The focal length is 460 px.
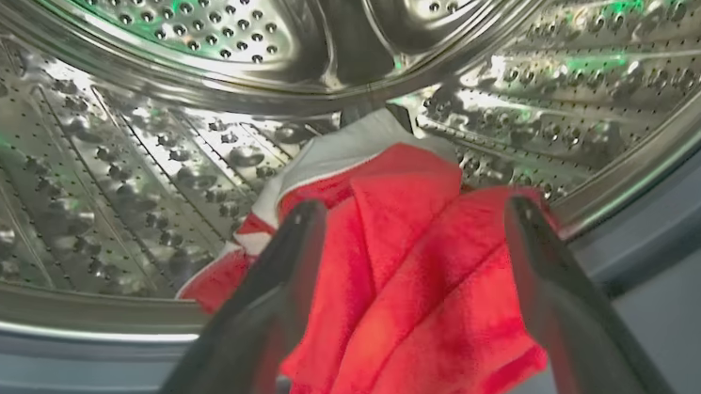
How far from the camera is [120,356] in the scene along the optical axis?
0.618ft

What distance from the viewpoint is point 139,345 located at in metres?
0.190

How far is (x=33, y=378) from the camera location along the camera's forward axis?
18.0 centimetres

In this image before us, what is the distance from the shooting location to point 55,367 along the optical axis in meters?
0.184

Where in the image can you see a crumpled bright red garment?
(410, 311)

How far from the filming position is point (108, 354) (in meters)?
0.189

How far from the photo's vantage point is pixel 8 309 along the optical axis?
0.628 ft

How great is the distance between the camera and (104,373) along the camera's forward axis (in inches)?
7.29

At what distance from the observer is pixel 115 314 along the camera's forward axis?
0.653 feet
